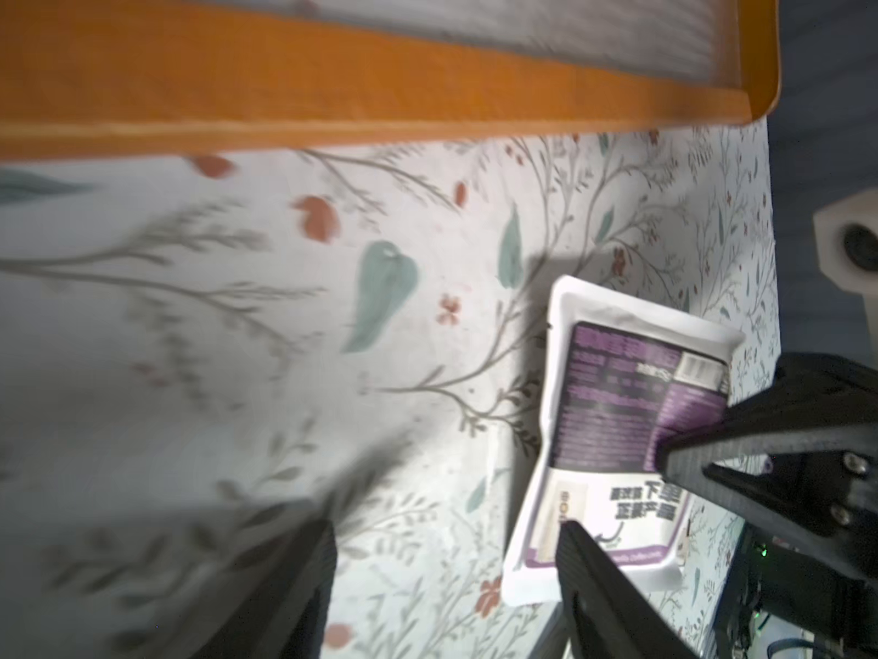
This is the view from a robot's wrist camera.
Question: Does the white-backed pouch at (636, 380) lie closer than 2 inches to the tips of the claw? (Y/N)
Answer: N

